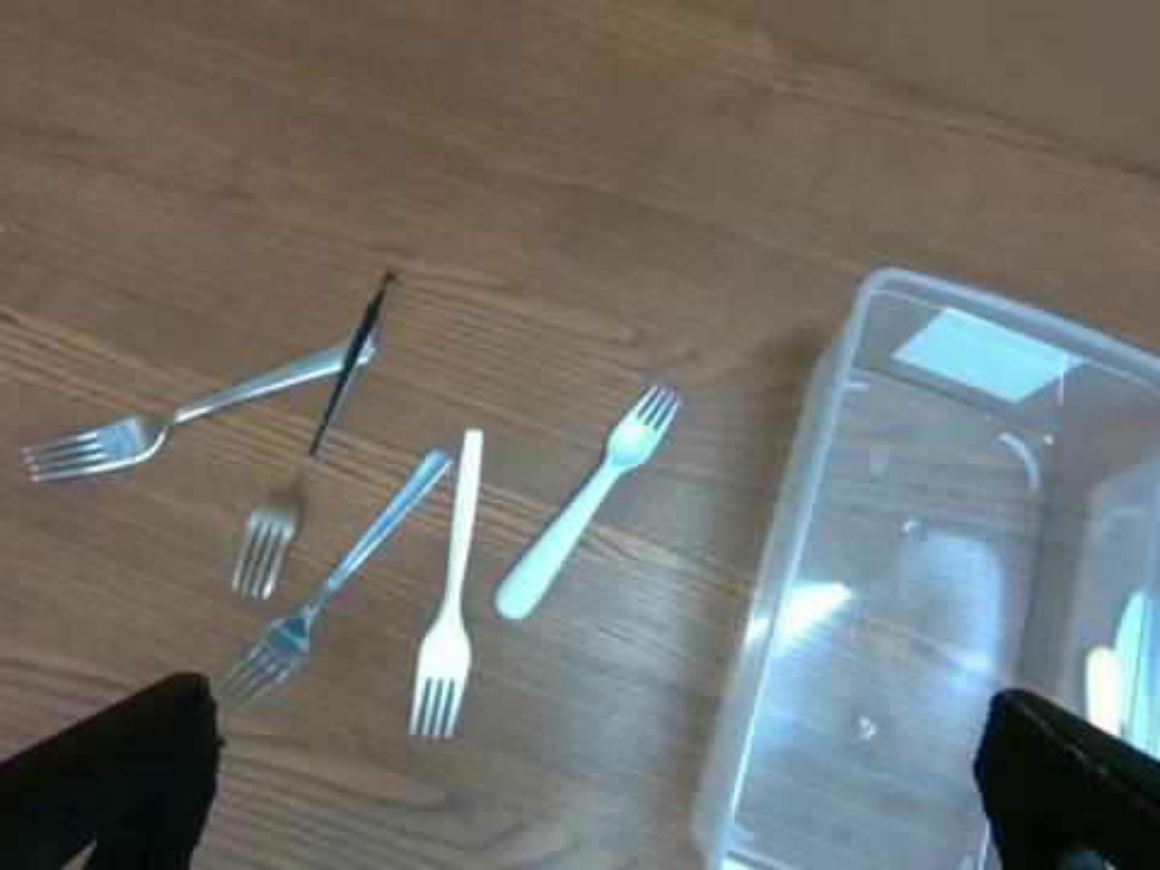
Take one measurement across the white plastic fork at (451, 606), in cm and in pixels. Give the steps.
True size ~ 16.9 cm
Endpoints: (433, 738), (477, 432)
Size in pixels = sqrt((477 - 433)**2 + (738 - 432)**2) = 309 px
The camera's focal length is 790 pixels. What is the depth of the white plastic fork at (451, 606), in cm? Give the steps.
Distance = focal length * true size / size in pixels = 790 * 16.9 / 309 = 43.2 cm
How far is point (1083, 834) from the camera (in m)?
0.077
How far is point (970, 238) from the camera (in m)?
0.529
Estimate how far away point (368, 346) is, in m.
0.467
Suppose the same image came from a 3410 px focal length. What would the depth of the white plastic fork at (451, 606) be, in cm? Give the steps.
Distance = focal length * true size / size in pixels = 3410 * 16.9 / 309 = 186.5 cm
